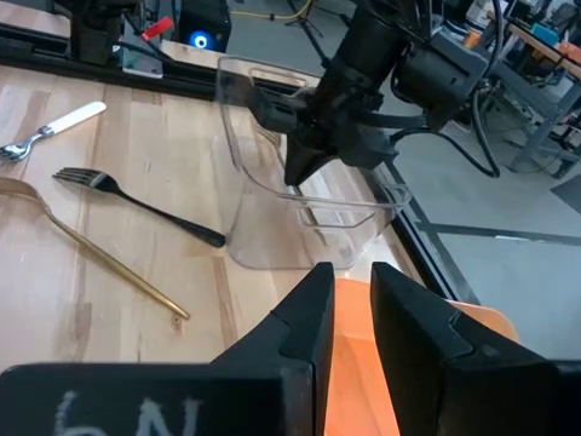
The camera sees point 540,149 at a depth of 292.7 centimeters.
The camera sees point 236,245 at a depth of 39.4 centimeters.
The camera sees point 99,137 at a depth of 47.3 centimeters.
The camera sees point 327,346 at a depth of 7.3 centimeters.
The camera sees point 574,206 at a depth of 276.5 centimeters.
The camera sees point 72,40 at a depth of 53.1 centimeters.
